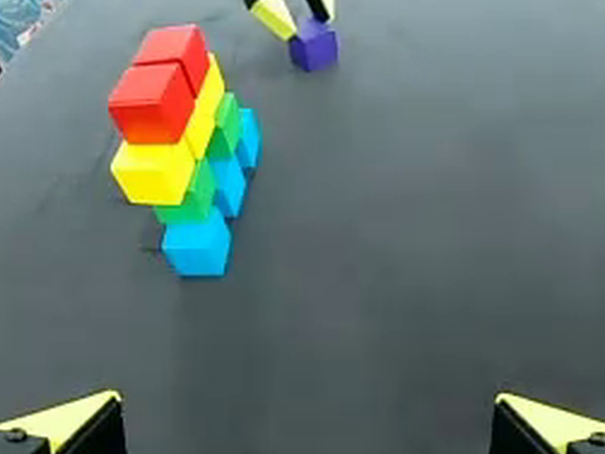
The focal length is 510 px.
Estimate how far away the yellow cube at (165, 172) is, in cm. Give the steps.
Physical size ≈ 4.1 cm
Opposite edges: (114, 172), (194, 172)
Size in the image = 194 − 114 = 80 px
Distance = focal length × physical size ÷ size in the image = 510 × 4.1 ÷ 80 = 26.1 cm
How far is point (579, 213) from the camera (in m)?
0.293
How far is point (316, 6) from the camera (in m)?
0.408
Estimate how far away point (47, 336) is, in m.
0.292
